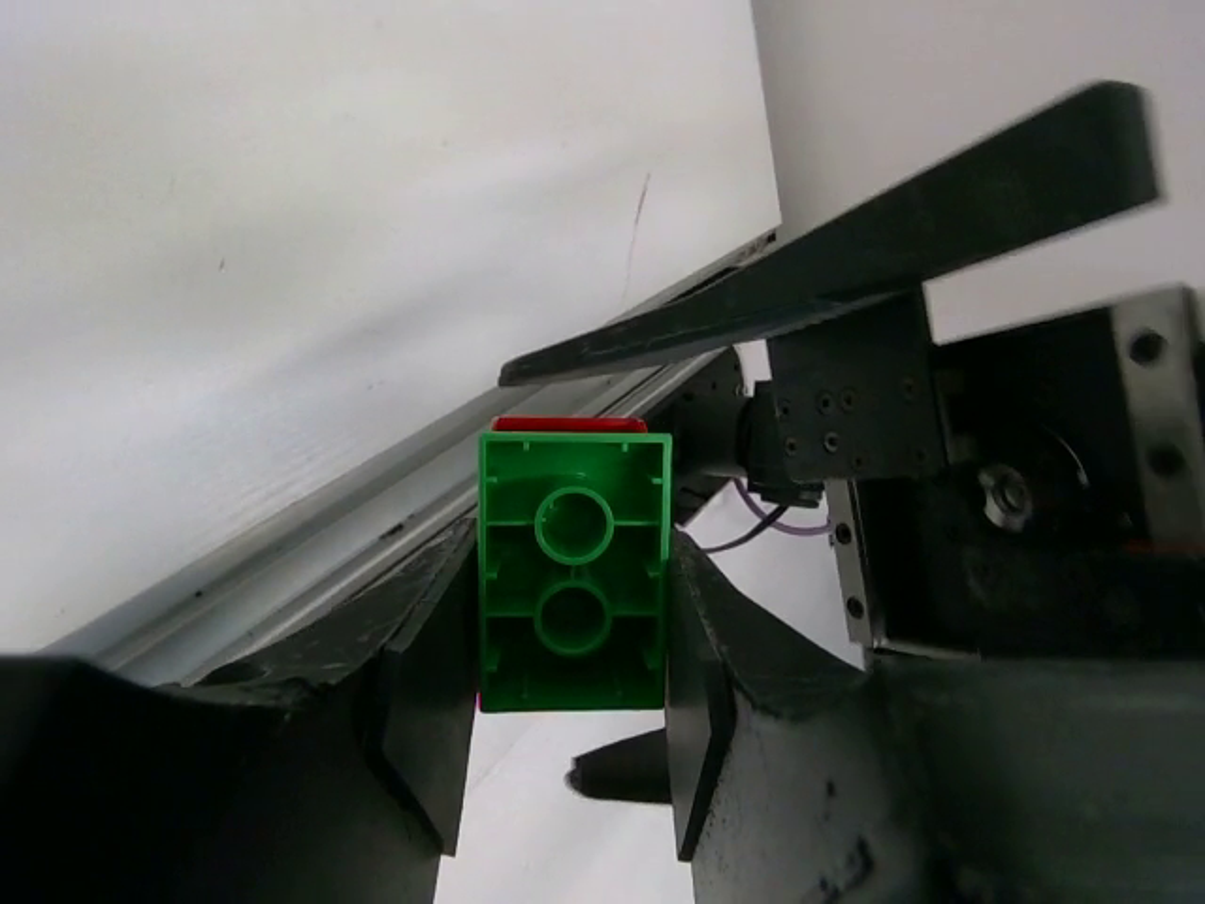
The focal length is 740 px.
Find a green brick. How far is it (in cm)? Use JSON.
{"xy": [575, 503], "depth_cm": 12.7}
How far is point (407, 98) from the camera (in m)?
0.38
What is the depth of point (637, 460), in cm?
12.7
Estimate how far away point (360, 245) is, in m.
0.37
